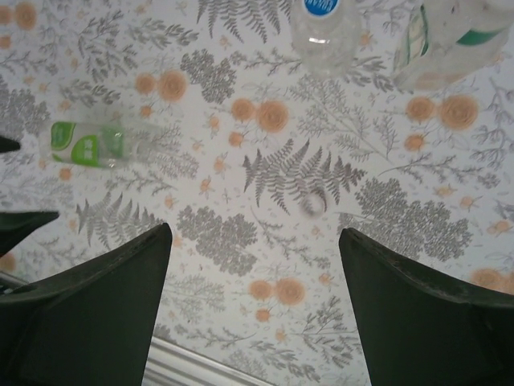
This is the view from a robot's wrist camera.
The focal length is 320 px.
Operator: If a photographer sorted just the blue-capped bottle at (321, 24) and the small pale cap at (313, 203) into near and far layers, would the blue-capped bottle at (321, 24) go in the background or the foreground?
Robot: the foreground
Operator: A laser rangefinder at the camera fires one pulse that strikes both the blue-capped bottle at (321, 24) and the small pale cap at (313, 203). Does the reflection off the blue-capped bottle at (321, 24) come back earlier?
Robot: yes
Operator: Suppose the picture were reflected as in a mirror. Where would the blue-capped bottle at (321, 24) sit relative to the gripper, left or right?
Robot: left
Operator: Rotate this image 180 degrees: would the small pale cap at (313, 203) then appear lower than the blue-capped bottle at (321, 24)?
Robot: no
